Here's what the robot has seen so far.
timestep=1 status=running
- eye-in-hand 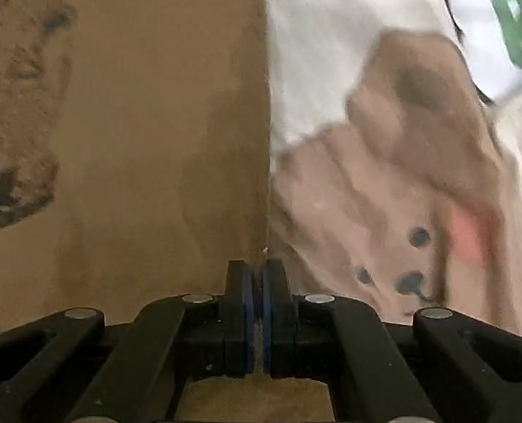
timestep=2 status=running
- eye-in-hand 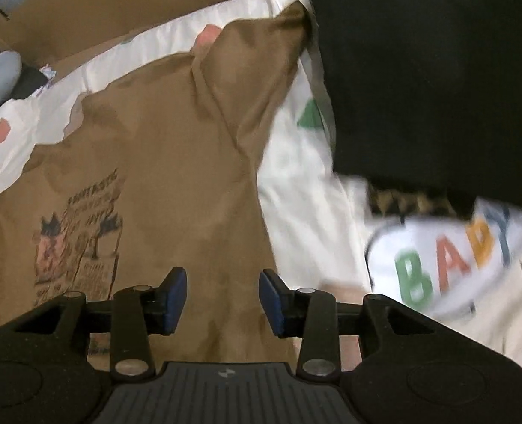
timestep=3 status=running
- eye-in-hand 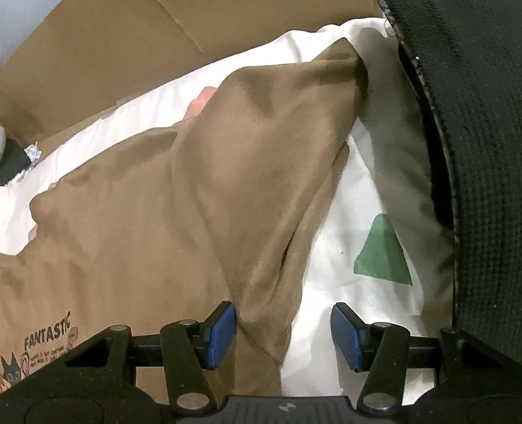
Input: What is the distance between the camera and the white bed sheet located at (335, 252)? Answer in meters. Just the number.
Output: 0.176
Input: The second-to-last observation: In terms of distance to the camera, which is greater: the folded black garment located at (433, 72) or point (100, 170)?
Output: point (100, 170)
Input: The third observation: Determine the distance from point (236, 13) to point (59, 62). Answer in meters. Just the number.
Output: 0.341
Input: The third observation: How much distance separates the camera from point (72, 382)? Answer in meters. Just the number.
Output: 0.055
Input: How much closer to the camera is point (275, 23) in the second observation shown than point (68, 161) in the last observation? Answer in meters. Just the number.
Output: 0.070
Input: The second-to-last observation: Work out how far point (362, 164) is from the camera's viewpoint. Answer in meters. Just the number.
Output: 0.249
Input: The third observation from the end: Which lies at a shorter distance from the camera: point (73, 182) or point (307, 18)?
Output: point (307, 18)
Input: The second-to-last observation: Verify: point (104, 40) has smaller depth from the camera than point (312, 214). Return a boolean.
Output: False
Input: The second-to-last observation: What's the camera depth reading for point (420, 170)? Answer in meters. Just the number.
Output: 0.226
